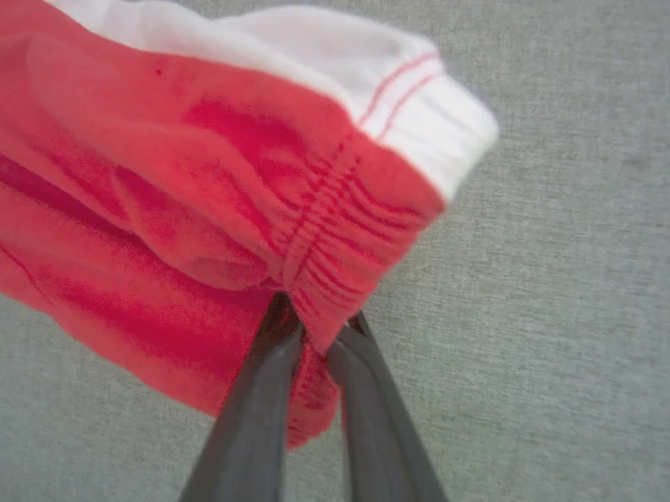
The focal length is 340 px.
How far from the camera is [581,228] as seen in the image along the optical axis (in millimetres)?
125

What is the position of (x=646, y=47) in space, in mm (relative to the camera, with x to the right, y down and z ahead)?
(116, -76, 134)

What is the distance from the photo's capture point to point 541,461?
119mm

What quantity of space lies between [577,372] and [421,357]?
0.049 metres

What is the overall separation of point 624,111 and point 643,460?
0.387 feet

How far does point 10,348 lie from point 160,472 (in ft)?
0.319

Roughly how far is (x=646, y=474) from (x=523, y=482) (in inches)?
1.49

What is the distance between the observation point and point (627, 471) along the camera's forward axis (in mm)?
115

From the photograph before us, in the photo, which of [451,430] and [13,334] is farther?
[13,334]

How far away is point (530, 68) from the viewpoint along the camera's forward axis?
0.447ft

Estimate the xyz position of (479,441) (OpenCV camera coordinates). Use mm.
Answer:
(49, 65, 121)

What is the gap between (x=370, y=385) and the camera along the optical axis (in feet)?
0.222

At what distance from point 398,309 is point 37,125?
15.0 centimetres

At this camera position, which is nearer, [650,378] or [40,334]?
[650,378]

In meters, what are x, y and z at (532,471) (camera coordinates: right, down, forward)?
(0.065, 0.073, 0.119)

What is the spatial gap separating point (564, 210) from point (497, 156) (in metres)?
0.029

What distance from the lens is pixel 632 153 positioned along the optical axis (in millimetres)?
127

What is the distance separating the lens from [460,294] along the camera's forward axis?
0.127 meters

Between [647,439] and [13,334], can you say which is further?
[13,334]

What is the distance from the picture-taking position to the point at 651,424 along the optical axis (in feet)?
0.380

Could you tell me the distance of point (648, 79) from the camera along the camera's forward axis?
13.1 centimetres
